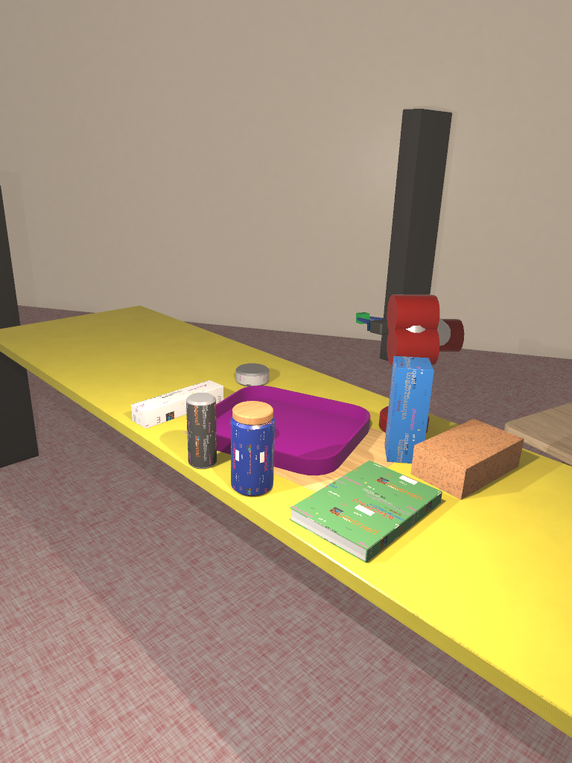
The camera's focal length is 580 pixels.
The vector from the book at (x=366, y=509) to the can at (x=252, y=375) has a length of 23.6 inches.
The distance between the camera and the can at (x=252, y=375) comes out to 56.8 inches.
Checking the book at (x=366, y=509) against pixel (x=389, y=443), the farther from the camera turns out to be pixel (x=389, y=443).
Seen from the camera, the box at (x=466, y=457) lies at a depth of 40.1 inches.
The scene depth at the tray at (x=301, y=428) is 48.8 inches.
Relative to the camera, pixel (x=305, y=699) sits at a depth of 58.0 inches.
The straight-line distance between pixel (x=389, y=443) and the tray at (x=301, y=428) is 8.4 inches.
